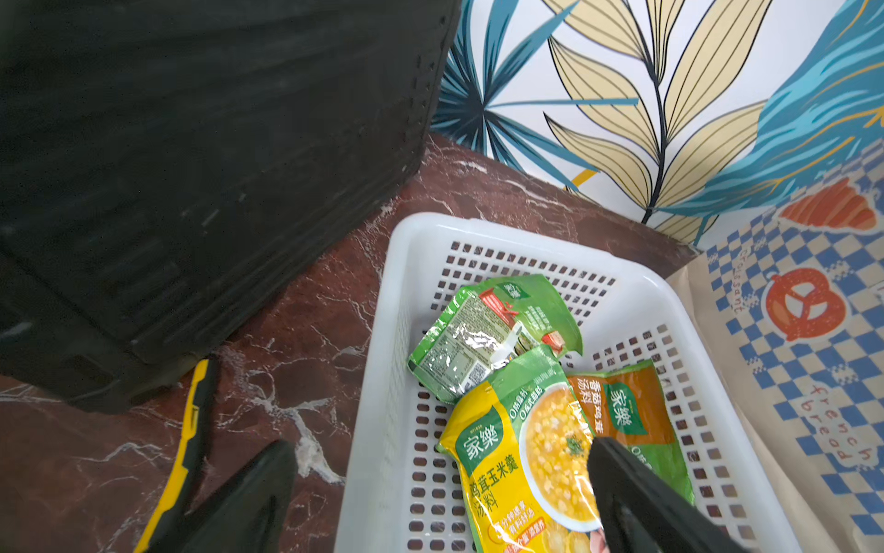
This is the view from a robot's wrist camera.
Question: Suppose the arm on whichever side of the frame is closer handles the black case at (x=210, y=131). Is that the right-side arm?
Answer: No

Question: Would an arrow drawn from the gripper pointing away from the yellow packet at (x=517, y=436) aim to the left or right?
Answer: Left

